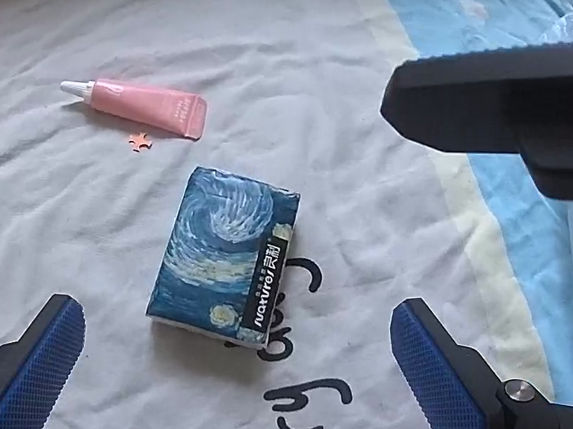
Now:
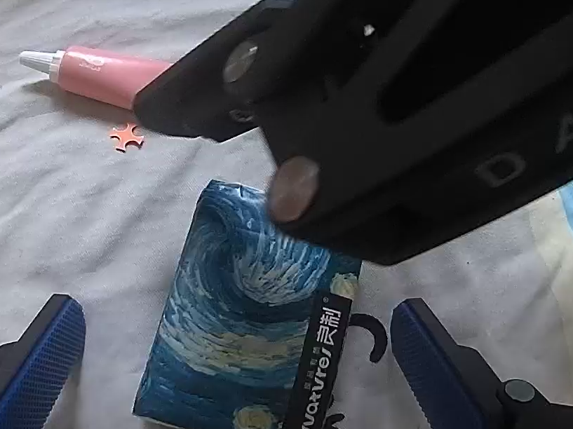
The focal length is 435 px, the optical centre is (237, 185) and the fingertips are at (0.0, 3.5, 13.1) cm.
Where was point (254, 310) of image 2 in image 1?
[223, 245]
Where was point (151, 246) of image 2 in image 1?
[157, 213]
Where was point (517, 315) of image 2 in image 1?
[431, 265]
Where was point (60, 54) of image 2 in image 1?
[91, 83]
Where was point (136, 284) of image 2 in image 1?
[147, 238]
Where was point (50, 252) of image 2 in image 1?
[89, 218]
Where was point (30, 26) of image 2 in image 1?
[65, 60]
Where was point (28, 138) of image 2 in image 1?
[69, 143]
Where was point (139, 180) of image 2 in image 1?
[150, 170]
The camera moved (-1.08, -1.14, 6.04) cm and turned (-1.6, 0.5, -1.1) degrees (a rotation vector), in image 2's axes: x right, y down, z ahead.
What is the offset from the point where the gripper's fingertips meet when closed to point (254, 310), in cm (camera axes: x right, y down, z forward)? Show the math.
Same point in image 1: (223, 245)
Lens distortion: small
With the camera's turn undone = (223, 245) rotated by (1.6, -0.5, 1.1) degrees = (218, 232)
Parallax in y = 232 - 310 = -78 px
Pixels from centre = 232 - 185 = 47 px
Depth = (focal length × move down - pixels from centre × move ahead) / parallax = (435 × (-1.14) - 47 × 6.04) / (-78) = (-495.9 - 283.88) / (-78) = -779.78 / (-78) = 10.0 cm
Right of the camera = (x - centre x) × depth / focal length = (254 - 237) × 10.0 / 435 = 0.4 cm
Down from the camera = (y - centre y) × depth / focal length = (310 - 185) × 10.0 / 435 = 2.9 cm
From the fingertips = (right, down, depth) - fingertips = (0.4, 2.9, 10.0) - (0.0, 3.5, 13.1) = (0.4, -0.6, -3.1) cm
Between the fingers? maybe
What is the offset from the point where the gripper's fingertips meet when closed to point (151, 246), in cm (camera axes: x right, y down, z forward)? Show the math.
Same point in image 1: (157, 213)
Lens distortion: small
With the camera's turn undone = (157, 213) rotated by (1.6, -0.5, 1.1) degrees = (153, 199)
Parallax in y = 199 - 246 = -47 px
Pixels from centre = 199 - 185 = 14 px
Depth = (focal length × move down - pixels from centre × move ahead) / parallax = (435 × (-1.14) - 14 × 6.04) / (-47) = (-495.9 - 84.56) / (-47) = -580.46 / (-47) = 12.4 cm
Right of the camera = (x - centre x) × depth / focal length = (151 - 237) × 12.4 / 435 = -2.5 cm
Down from the camera = (y - centre y) × depth / focal length = (246 - 185) × 12.4 / 435 = 1.7 cm
From the fingertips = (right, down, depth) - fingertips = (-2.5, 1.7, 12.4) - (0.0, 3.5, 13.1) = (-2.5, -1.8, -0.7) cm
Between the fingers? maybe
